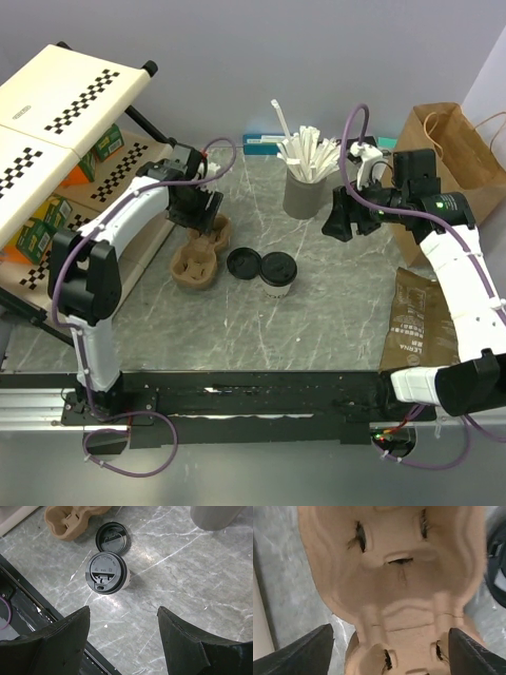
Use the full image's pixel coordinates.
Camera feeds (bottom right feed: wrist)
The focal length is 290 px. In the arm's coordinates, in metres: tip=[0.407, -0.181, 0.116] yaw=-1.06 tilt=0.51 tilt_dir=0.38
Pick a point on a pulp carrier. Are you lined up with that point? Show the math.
Pulp carrier: pixel (391, 566)
Spot straight below the gripper: (388, 603)
Gap right in the image ≈ 0.003 m
Gap up in the image ≈ 0.016 m
Image right, in the arm's axes = (cos(yaw), sin(yaw)) = (cos(-1.06), sin(-1.06)) = (0.489, -0.872)
Image up, in the arm's axes = (-sin(yaw), cos(yaw)) = (0.872, 0.489)
Move = gap right × image right + gap up × image up = 0.003 × (0.489, -0.872) + 0.016 × (0.872, 0.489) = (0.015, 0.005) m
Target = tip + move = (0.407, -0.181) + (0.015, 0.005) = (0.422, -0.176) m
Distance to move = √(0.015² + 0.005²) = 0.016 m
Lined up (within 0.02 m)? 0.016 < 0.02, so yes
